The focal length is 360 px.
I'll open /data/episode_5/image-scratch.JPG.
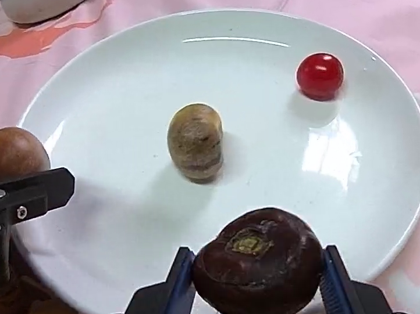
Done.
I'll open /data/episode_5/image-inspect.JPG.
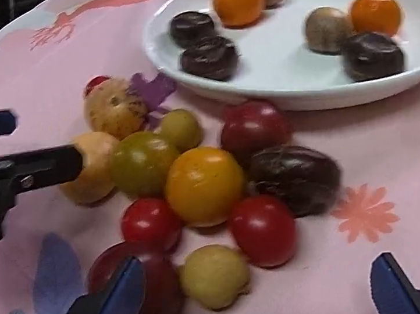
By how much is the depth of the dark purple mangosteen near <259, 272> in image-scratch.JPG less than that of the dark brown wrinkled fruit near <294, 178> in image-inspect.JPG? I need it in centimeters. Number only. 5.2
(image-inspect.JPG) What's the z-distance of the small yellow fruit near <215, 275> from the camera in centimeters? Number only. 13.9
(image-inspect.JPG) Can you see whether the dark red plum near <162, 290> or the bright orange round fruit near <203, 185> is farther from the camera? bright orange round fruit
